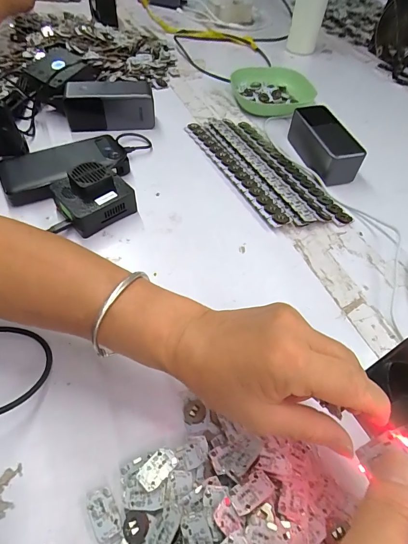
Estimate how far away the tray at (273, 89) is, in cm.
61.7
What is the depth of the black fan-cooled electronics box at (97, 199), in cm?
39.6
